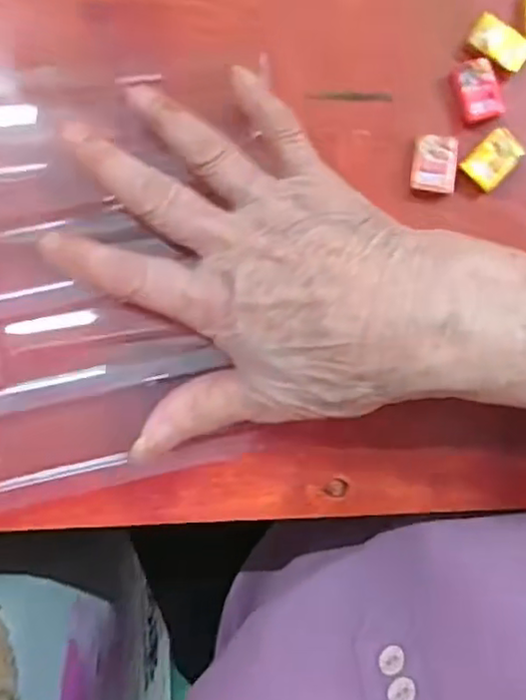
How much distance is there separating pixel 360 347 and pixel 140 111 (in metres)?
0.135

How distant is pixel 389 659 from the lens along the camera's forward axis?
0.274m

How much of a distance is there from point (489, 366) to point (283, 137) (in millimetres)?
118

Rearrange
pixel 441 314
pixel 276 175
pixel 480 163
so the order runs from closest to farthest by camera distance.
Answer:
pixel 441 314 < pixel 276 175 < pixel 480 163

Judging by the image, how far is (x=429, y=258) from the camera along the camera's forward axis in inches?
8.29

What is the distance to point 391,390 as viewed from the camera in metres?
0.218

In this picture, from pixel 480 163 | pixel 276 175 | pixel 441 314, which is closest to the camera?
pixel 441 314

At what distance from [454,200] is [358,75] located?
68mm

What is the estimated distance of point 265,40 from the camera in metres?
0.271

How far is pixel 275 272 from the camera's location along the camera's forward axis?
228 mm

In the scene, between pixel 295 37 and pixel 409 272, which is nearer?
pixel 409 272

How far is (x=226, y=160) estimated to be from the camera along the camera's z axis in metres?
0.250

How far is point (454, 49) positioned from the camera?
27.2cm

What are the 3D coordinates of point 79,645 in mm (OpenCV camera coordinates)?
(-118, 193, 438)

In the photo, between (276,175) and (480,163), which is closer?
(276,175)

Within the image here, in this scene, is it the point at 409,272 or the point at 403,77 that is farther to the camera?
the point at 403,77

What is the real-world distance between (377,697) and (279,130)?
23.1cm

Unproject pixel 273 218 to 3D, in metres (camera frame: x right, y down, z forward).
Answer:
(0.005, -0.048, 0.235)

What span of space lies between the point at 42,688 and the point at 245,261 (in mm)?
277

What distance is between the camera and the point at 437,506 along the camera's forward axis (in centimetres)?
27.9

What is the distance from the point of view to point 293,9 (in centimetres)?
27.2

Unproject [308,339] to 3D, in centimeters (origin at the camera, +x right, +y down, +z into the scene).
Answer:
(1.6, -0.4, 22.3)

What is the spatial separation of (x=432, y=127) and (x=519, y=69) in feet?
0.150
